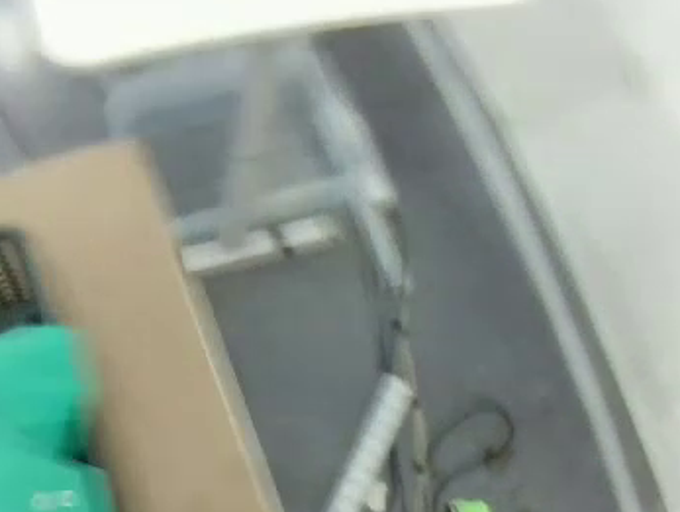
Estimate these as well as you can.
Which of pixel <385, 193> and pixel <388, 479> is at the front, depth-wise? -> Going with pixel <388, 479>.
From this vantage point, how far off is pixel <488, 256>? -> 173 cm, roughly.
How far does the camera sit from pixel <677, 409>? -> Roughly 141 cm.
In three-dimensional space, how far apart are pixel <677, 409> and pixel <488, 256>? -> Approximately 58 cm.
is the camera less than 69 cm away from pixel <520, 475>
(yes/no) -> No
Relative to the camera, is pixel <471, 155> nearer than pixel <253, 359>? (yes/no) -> No
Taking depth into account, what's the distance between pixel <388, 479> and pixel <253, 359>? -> 39 cm
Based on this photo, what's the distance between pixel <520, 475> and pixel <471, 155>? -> The distance is about 82 cm.
